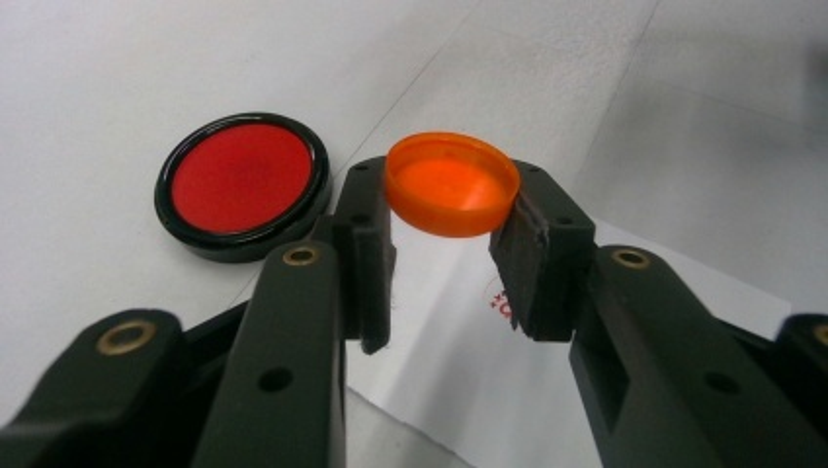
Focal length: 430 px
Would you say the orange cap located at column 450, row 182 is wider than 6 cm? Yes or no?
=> No
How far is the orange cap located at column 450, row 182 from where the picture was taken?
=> The orange cap located at column 450, row 182 sits about 8.1 cm away.
